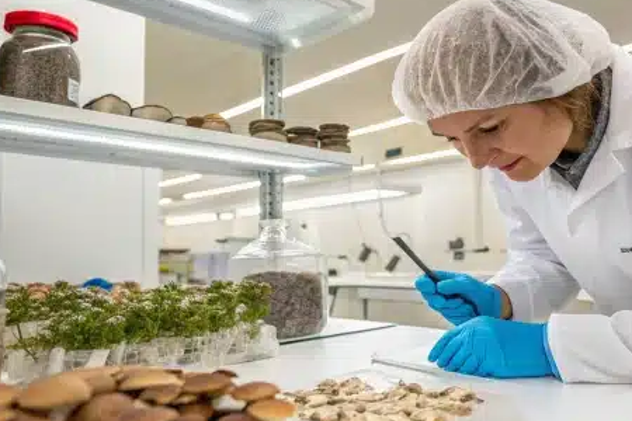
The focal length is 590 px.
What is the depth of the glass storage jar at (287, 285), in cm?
168.2
